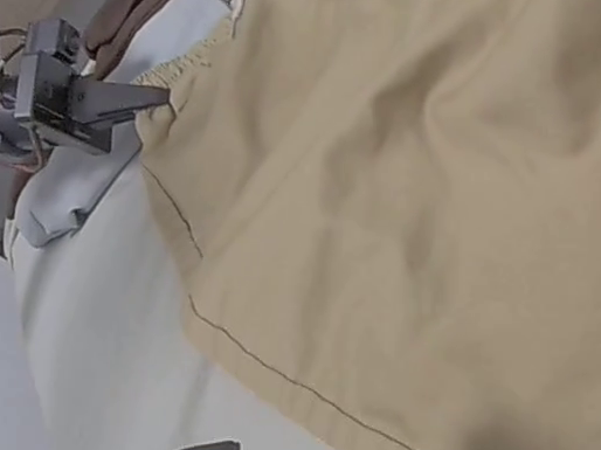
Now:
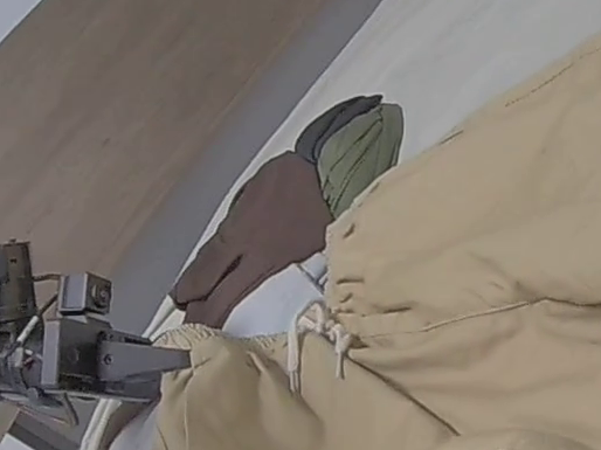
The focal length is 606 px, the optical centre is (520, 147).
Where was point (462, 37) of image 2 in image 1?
out of view
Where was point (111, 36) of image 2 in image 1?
out of view
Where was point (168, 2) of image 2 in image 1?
out of view
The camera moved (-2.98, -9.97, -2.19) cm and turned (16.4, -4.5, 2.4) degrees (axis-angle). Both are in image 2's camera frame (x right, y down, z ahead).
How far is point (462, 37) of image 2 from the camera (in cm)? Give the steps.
Same point in image 1: out of view, so can't triangulate
Estimated depth ≈ 72.2 cm
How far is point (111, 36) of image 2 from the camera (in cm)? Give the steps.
Same point in image 1: out of view, so can't triangulate
Estimated depth ≈ 95.8 cm
